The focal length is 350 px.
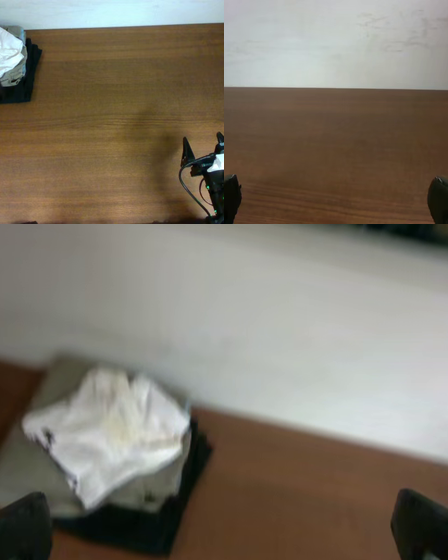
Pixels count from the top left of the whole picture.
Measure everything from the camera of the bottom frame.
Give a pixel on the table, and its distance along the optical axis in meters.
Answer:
(312, 504), 0.634 meters

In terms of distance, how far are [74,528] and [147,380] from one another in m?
0.272

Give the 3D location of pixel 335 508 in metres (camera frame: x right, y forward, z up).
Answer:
(0.200, 0.635, -0.209)

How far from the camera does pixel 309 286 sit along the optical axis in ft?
1.774

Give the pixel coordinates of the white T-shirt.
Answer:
(111, 433)

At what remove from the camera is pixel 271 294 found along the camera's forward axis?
559mm

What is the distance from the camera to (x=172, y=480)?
21.80 inches

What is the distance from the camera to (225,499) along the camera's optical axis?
2.004 feet

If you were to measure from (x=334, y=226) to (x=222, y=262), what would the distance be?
169mm

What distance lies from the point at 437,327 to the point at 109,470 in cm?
55.9

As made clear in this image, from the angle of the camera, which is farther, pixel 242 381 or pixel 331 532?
pixel 242 381

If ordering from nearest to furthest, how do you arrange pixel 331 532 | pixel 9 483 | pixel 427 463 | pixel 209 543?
pixel 9 483 → pixel 209 543 → pixel 331 532 → pixel 427 463

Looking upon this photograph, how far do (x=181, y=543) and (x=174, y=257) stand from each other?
44.1 centimetres

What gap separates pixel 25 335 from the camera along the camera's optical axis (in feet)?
2.284

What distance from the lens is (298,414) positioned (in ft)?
2.410

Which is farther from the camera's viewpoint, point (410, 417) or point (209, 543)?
point (410, 417)

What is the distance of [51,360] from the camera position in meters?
0.732

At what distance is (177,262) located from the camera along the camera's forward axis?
546 millimetres

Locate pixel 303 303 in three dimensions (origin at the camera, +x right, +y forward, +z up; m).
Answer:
(0.128, 0.562, 0.141)
